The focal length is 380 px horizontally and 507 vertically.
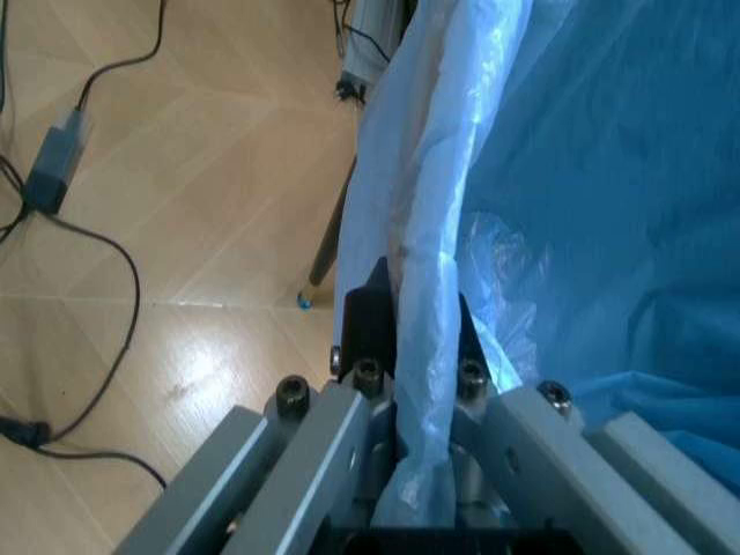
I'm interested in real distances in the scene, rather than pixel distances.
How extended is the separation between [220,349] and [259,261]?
6.52 inches

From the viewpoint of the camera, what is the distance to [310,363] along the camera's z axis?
825mm

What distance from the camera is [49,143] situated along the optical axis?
0.744 metres

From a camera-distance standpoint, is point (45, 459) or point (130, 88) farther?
point (130, 88)

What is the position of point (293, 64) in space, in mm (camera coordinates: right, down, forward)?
(-201, -415, 973)

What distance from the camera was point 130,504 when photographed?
0.676m

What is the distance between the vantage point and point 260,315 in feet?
2.678

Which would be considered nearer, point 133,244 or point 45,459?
point 45,459

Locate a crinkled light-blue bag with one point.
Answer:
(555, 174)

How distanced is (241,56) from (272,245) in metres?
0.384

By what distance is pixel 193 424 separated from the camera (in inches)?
28.80

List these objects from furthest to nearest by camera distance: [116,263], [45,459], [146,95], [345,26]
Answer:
1. [345,26]
2. [146,95]
3. [116,263]
4. [45,459]

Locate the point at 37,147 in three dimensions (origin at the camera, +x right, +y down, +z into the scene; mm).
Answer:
(-683, -198, 759)

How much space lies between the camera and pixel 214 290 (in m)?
0.800

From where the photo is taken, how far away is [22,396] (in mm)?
666

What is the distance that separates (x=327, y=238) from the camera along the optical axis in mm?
640

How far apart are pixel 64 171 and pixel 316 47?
61.7 centimetres

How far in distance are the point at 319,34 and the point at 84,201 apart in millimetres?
641
